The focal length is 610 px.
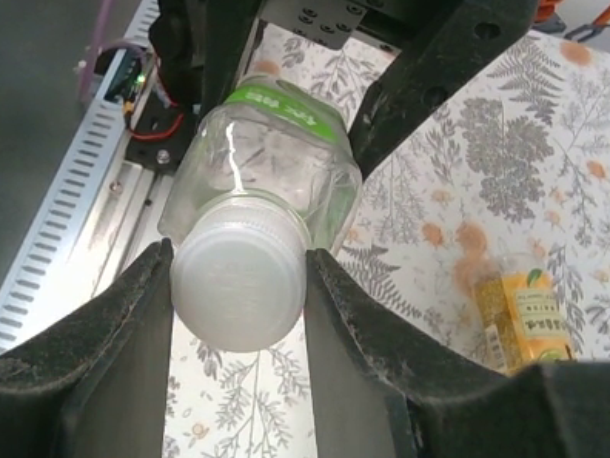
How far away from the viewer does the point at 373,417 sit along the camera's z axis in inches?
2.76

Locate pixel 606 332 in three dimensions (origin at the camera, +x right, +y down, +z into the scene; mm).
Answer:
(269, 92, 578)

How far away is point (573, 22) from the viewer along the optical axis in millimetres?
824

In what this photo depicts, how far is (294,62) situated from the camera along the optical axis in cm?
64.5

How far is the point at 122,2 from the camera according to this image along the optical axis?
2.062 feet

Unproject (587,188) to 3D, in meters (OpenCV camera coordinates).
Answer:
(0.293, -0.043, 0.656)

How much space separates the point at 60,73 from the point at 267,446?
0.392 meters

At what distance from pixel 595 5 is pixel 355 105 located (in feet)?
1.300

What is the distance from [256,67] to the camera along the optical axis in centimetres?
62.8

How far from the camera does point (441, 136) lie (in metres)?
0.643

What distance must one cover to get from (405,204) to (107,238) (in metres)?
0.279

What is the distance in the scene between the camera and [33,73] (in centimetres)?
55.9

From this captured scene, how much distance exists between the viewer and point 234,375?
476 mm

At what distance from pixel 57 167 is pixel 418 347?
0.496 m

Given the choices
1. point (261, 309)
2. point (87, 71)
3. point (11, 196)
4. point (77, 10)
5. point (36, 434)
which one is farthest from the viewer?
point (77, 10)

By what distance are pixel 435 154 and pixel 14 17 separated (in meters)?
0.455

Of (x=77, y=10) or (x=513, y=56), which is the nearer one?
(x=77, y=10)

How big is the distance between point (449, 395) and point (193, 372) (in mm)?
425

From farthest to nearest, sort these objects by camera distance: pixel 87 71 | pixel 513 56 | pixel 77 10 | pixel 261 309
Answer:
pixel 513 56 → pixel 77 10 → pixel 87 71 → pixel 261 309

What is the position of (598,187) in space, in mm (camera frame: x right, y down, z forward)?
(306, -45, 661)

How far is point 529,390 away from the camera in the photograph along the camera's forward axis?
0.041m

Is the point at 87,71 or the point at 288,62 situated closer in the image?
the point at 87,71

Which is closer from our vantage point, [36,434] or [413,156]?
[36,434]
